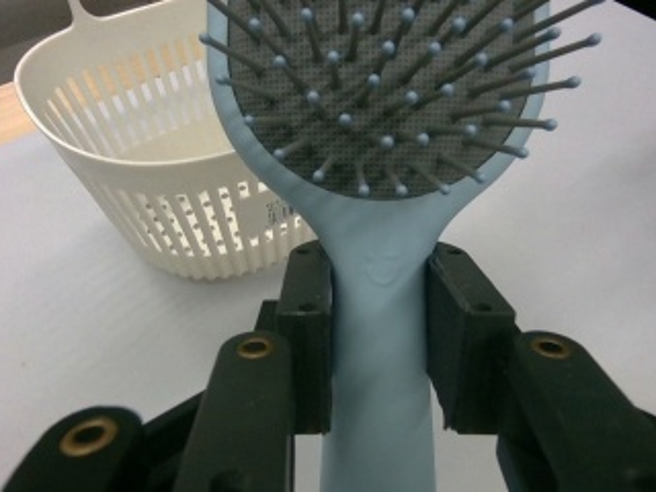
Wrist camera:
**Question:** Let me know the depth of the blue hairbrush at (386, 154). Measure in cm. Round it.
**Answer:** About 8 centimeters

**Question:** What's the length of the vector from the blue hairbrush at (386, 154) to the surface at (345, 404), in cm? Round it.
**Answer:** About 5 centimeters

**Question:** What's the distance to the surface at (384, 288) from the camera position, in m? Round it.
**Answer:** About 0.09 meters

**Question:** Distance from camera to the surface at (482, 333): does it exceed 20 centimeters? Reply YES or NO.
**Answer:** NO

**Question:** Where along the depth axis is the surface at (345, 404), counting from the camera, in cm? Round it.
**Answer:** About 9 centimeters

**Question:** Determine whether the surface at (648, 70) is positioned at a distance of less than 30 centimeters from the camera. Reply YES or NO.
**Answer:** NO

